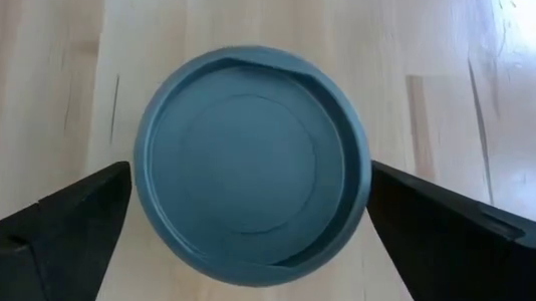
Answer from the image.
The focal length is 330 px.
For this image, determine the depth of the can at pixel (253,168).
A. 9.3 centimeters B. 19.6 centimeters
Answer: A
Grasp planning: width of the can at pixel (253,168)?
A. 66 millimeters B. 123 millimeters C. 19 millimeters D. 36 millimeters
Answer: A
